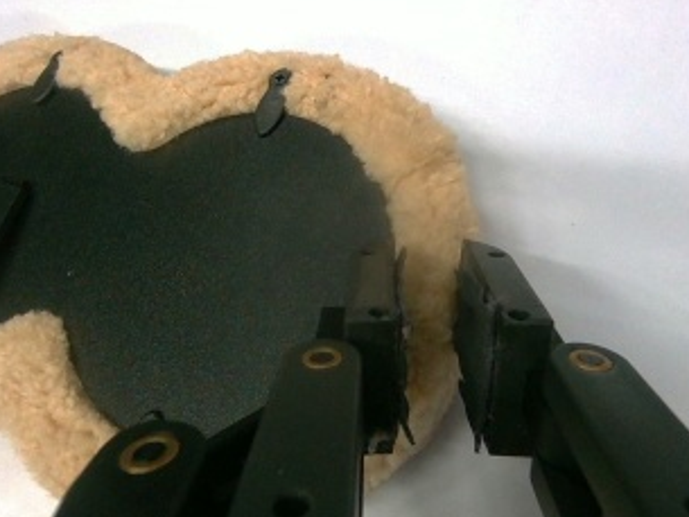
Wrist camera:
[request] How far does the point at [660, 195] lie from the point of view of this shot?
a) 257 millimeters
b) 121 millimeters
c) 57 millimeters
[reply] b)
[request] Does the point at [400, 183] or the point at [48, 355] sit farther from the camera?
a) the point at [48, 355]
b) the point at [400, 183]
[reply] a)
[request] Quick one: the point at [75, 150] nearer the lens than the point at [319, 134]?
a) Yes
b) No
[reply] b)
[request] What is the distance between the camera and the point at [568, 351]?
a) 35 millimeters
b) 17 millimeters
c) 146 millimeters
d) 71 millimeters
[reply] d)
